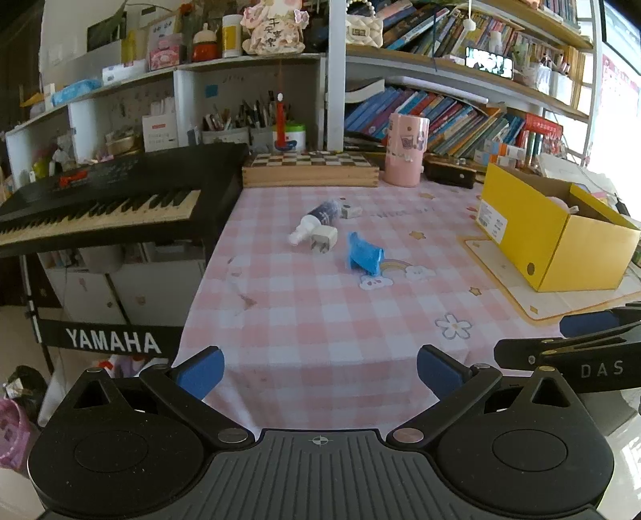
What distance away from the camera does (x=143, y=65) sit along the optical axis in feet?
1.91

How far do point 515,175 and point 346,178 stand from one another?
0.34 m

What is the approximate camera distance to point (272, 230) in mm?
440

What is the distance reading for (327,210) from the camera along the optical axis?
430mm

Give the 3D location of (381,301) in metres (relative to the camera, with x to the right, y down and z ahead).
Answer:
(0.062, 0.026, 0.315)

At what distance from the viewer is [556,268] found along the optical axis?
30.5 cm

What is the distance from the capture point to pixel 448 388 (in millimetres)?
101

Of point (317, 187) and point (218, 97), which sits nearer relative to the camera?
point (317, 187)

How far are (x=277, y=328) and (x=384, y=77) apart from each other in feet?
2.84

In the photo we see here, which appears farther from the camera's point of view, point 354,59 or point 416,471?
point 354,59

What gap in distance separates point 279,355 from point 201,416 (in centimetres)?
18.9

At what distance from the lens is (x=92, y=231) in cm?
44.6

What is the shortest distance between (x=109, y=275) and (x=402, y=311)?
3.515 feet

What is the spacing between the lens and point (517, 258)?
14.77 inches

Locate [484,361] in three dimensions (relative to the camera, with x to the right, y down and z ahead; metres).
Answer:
(0.167, 0.088, 0.267)

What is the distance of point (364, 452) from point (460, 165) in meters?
0.75

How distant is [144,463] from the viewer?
4.5cm

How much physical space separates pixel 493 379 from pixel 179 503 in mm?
90

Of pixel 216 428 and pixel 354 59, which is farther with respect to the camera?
pixel 354 59

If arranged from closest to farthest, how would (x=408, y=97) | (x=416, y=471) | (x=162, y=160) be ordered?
1. (x=416, y=471)
2. (x=162, y=160)
3. (x=408, y=97)

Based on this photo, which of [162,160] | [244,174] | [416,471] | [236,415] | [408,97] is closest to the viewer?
[416,471]

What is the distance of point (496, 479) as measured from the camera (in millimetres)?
41

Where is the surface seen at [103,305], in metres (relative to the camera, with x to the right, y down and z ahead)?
(-0.871, 0.117, 0.962)
